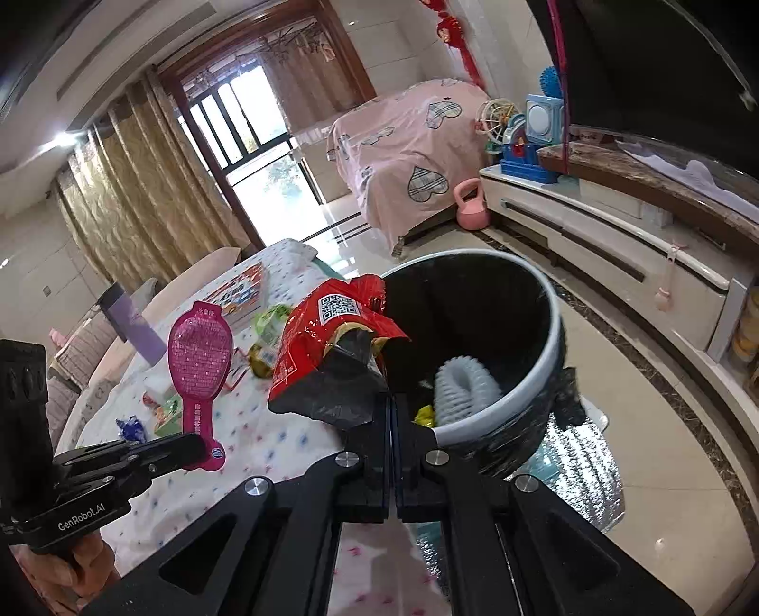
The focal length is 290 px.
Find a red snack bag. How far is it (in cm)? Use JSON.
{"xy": [328, 377], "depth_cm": 10.8}
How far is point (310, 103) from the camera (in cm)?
259.8
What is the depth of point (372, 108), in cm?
160.4
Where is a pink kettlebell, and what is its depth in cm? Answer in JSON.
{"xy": [473, 214], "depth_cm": 133.0}
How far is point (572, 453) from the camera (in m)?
0.34
